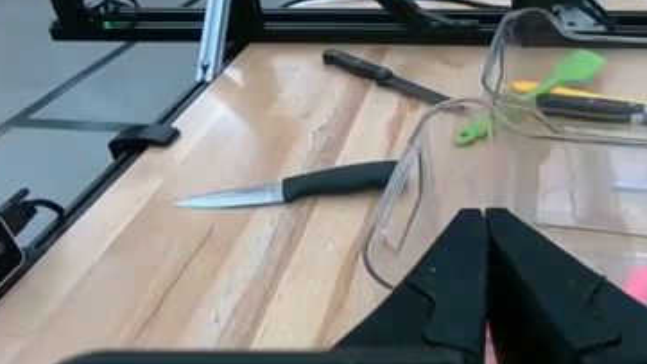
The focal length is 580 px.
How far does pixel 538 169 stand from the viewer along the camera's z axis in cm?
40.4

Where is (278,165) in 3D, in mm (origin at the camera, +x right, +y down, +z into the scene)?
(-38, -15, 525)

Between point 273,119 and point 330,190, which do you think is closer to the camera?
point 330,190

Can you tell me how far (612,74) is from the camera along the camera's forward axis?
57.3cm

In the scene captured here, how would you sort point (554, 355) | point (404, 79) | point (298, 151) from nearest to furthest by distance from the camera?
point (554, 355), point (298, 151), point (404, 79)

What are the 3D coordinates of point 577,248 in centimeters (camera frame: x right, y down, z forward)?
(17.8, 4.7, 38.2)

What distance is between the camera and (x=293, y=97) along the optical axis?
62.6 cm

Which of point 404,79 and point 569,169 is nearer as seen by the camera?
point 569,169

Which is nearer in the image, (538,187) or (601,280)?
(601,280)

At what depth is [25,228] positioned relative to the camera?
47.3cm

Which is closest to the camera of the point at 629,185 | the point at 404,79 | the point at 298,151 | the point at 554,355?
the point at 554,355

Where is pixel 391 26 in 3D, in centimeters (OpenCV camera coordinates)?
(8.6, -19.7, 70.6)

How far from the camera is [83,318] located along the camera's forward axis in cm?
41.3

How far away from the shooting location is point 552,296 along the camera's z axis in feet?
0.216

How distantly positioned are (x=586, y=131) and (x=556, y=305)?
0.483 metres

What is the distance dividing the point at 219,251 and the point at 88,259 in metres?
0.097

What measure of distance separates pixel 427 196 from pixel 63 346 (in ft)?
0.870

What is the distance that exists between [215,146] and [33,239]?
16.7cm

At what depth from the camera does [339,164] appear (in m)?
0.514

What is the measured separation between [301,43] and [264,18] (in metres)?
0.072

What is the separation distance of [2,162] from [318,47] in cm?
208.1

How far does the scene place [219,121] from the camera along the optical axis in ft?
1.990

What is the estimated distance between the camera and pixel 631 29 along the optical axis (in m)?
0.621
